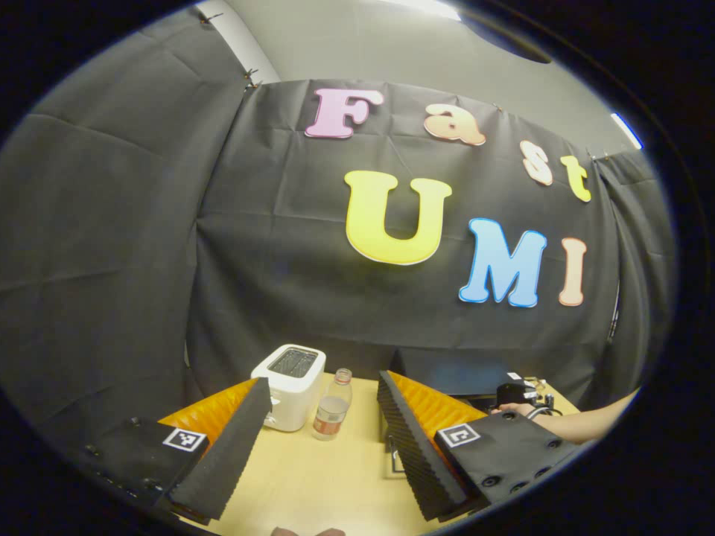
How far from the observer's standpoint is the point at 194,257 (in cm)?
69.9

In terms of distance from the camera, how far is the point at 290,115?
765mm

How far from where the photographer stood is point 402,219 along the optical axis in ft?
2.550

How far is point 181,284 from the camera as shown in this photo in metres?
0.635

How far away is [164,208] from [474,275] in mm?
1027

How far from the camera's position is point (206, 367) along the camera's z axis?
774mm

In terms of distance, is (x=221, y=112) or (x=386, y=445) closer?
(x=386, y=445)

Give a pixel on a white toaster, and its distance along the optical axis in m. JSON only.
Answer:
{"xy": [289, 388], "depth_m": 0.420}

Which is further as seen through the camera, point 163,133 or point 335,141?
point 335,141

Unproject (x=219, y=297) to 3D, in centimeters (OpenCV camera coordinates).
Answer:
(-50.6, 12.4, 76.6)

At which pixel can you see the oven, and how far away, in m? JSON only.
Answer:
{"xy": [450, 377], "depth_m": 0.490}

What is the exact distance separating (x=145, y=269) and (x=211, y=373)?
598 millimetres

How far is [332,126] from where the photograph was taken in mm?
788

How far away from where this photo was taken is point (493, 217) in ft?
2.494

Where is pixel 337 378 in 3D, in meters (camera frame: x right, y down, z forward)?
(-0.033, 0.249, 0.427)

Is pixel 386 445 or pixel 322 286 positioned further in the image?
pixel 322 286

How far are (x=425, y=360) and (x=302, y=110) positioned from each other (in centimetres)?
112.0

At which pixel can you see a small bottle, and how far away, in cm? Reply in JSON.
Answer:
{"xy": [332, 413], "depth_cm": 41.7}

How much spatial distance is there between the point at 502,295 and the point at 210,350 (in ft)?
3.785

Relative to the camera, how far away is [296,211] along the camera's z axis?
30.21 inches
